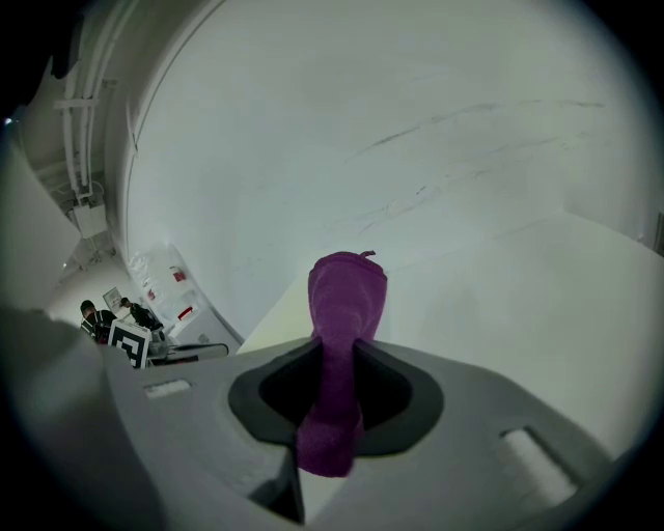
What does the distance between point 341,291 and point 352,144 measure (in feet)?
1.15

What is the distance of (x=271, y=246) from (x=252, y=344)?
309 mm

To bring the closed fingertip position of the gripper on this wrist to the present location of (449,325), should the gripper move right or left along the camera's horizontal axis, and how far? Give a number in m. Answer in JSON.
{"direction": "right", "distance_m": 0.191}

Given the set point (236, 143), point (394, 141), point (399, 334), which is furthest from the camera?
point (236, 143)

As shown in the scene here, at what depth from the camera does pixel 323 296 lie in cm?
11.2

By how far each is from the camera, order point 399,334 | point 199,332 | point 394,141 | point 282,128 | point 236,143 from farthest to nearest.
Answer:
point 199,332 → point 236,143 → point 282,128 → point 394,141 → point 399,334

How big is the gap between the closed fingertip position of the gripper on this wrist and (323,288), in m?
0.03

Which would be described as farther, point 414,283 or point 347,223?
point 347,223

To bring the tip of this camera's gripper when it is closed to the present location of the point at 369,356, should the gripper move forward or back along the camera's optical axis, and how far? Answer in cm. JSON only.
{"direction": "back", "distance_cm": 2.9}

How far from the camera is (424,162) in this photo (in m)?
0.28

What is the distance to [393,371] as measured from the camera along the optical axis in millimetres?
61

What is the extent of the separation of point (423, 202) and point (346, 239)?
0.690 ft

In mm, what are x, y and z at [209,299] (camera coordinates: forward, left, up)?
(817, 766, -234)

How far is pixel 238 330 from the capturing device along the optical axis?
85.1 centimetres

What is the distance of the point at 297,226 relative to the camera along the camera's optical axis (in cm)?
43.4

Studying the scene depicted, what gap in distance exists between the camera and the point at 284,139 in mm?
337

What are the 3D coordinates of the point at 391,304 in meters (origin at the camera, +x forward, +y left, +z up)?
(0.311, -0.125, -0.090)

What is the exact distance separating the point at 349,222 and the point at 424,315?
0.27 m

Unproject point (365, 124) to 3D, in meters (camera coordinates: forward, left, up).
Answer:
(0.278, -0.075, 0.304)

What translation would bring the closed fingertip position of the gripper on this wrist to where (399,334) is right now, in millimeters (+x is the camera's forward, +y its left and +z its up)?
(130, -121, -69)

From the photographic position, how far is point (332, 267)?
4.78 inches

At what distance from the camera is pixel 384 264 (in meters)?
0.41

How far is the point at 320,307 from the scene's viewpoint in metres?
0.11

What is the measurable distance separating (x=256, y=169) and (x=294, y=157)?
12.8 centimetres

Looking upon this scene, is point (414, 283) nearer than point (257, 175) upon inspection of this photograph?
Yes

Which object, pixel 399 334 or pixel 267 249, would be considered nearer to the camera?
pixel 399 334

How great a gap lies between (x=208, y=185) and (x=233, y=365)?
67.5 cm
